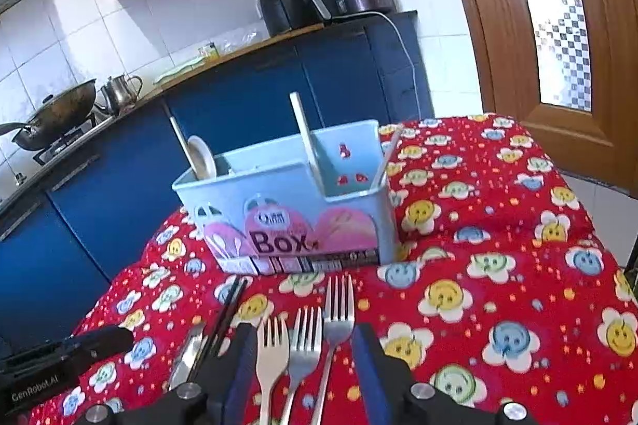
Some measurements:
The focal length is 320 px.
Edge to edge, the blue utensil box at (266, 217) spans 12.6 centimeters.
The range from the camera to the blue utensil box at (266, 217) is 26.3 centimeters.
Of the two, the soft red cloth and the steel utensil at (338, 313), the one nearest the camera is the soft red cloth.
